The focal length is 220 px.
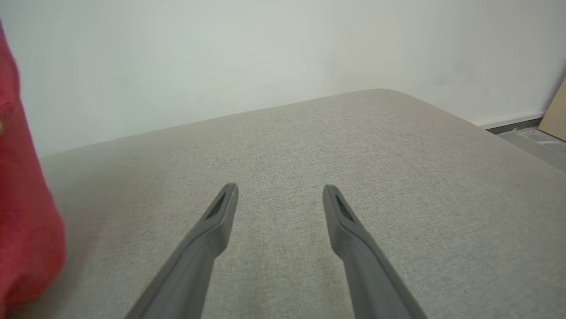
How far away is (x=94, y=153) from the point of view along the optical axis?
0.338 m

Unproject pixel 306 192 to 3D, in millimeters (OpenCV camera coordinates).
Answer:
(22, 16, 207)

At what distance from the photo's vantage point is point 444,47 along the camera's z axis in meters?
0.594

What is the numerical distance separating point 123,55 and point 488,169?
70.5cm

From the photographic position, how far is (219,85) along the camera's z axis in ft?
1.840

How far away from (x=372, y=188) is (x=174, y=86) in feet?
1.812

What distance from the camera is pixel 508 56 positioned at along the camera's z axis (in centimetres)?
63.4

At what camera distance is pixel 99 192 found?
0.788ft

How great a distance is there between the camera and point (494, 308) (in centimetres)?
12.0

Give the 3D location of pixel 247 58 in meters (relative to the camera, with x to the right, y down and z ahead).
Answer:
(-0.090, -0.291, 0.536)

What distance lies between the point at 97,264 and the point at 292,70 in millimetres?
559

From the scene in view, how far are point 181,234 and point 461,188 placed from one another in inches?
10.06

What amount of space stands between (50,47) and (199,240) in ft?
2.315

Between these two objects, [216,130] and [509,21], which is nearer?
[216,130]

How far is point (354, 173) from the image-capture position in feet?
0.728

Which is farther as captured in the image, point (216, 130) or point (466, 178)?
point (216, 130)

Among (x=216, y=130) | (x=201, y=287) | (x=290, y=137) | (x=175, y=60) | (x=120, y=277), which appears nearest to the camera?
(x=201, y=287)

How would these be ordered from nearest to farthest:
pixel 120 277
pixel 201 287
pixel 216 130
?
1. pixel 201 287
2. pixel 120 277
3. pixel 216 130

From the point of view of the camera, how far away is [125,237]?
185 millimetres

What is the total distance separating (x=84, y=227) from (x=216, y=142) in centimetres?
17.3

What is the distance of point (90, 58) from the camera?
0.483 metres

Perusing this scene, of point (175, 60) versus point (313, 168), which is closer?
point (313, 168)

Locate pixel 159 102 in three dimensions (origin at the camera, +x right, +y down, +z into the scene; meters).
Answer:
(-0.325, -0.190, 0.560)
